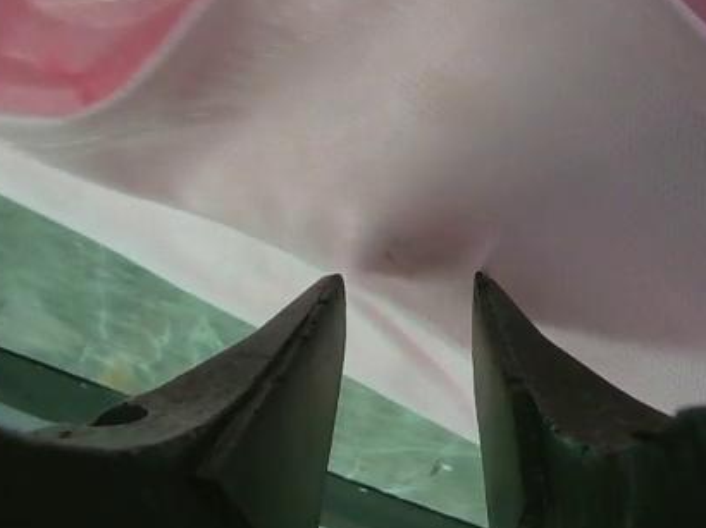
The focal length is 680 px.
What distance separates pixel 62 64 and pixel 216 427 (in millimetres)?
111

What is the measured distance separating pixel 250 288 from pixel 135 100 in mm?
85

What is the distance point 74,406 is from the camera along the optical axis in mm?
481

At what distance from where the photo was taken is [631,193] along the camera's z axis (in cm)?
12.4

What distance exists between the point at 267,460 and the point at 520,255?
0.278 feet

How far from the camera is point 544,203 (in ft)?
0.449

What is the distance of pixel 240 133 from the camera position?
154 mm

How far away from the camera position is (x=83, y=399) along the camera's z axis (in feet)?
1.505

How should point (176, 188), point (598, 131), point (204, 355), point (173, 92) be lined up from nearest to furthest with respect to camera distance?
1. point (598, 131)
2. point (173, 92)
3. point (176, 188)
4. point (204, 355)

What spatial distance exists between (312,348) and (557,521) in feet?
0.221

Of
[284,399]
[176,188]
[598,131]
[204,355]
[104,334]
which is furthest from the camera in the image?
[104,334]

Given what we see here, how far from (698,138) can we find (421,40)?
0.051 metres

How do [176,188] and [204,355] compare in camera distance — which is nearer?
[176,188]

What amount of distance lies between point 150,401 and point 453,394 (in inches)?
5.43

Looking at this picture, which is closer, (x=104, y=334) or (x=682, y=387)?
(x=682, y=387)

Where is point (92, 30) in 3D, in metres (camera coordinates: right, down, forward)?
(-0.054, -0.049, 0.144)

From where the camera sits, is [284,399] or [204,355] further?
[204,355]

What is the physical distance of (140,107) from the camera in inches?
5.83

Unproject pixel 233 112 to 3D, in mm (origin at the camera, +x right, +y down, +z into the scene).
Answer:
(-26, -33, 148)

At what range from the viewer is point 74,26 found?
146 millimetres

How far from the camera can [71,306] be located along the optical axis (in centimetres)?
32.4

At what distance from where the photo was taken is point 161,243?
8.65 inches

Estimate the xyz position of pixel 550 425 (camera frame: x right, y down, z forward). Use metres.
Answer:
(0.020, 0.017, 0.070)
